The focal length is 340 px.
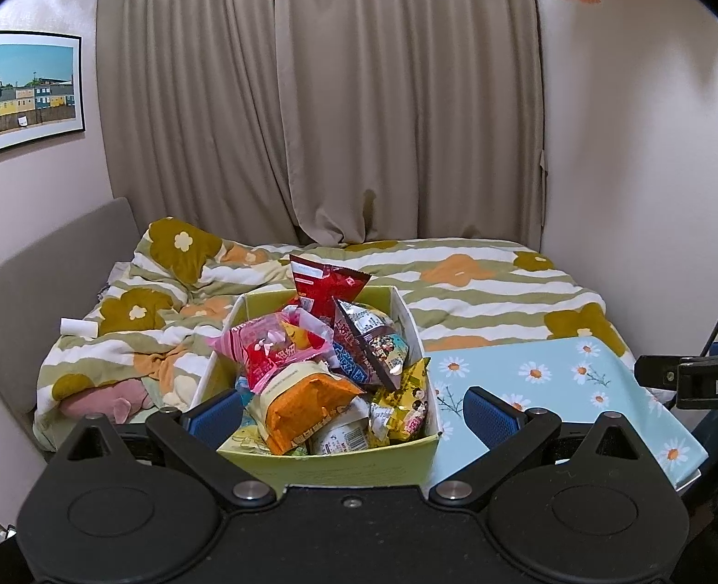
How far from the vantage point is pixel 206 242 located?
48.55 inches

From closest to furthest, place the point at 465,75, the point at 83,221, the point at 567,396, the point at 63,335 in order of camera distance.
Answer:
the point at 567,396 → the point at 63,335 → the point at 83,221 → the point at 465,75

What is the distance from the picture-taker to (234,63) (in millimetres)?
1199

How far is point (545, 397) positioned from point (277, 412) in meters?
0.400

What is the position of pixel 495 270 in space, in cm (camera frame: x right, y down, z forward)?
(51.8, -8.7, 122.6)

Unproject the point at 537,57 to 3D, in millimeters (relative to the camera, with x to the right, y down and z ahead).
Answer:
(847, -1128, 1178)

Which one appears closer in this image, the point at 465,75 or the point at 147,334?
the point at 147,334

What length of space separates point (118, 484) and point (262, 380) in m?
0.300

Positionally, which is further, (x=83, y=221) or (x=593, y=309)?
(x=83, y=221)

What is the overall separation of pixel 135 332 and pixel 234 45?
1243mm

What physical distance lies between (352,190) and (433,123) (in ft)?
1.618

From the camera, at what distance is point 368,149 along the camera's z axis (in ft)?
4.541

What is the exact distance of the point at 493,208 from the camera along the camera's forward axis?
1565 millimetres

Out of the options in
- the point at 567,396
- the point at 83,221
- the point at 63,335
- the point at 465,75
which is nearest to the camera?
the point at 567,396

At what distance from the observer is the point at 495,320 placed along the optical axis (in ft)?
3.186

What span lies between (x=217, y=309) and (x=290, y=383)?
34.25 inches

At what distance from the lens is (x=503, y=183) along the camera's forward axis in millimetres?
1505

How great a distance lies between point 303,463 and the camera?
0.909ft

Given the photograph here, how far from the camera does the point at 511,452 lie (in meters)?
0.072

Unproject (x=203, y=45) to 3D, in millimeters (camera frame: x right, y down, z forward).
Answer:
(-689, -1129, 1131)

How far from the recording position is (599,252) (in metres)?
1.123

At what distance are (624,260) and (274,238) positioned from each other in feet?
5.055

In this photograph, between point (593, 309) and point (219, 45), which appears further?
point (219, 45)
